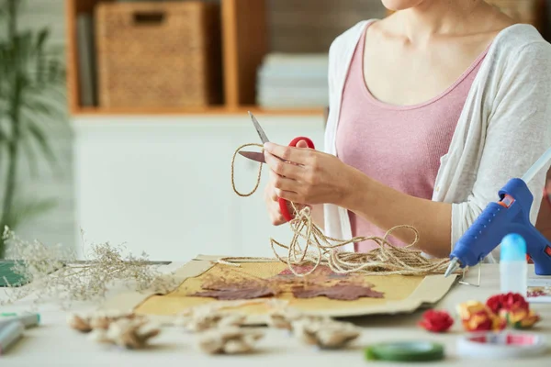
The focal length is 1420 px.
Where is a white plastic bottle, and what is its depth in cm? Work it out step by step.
Position in the image: (513, 264)
Endpoints: (512, 233), (514, 292)
Apparent span = √((514 - 512)² + (292 - 233)²) = 59 px
True span ≈ 7.9 cm
Distance = focal length · true span / apparent span = 1420 · 7.9 / 59 = 190.1 cm
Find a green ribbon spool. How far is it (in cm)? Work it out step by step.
Position in the image: (405, 351)
Endpoints: (365, 351), (443, 350)
Apparent span = √((443 - 365)² + (351 - 350)²) = 78 px
True span ≈ 9.0 cm
Distance = focal length · true span / apparent span = 1420 · 9.0 / 78 = 163.8 cm
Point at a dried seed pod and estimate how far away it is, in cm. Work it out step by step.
Position in the image: (126, 333)
Endpoints: (91, 335), (160, 331)
Apparent span = √((160 - 91)² + (335 - 331)²) = 69 px
True span ≈ 8.4 cm
Distance = focal length · true span / apparent span = 1420 · 8.4 / 69 = 172.9 cm
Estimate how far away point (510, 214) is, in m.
2.02
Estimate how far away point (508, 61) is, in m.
2.35
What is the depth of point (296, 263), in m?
2.16
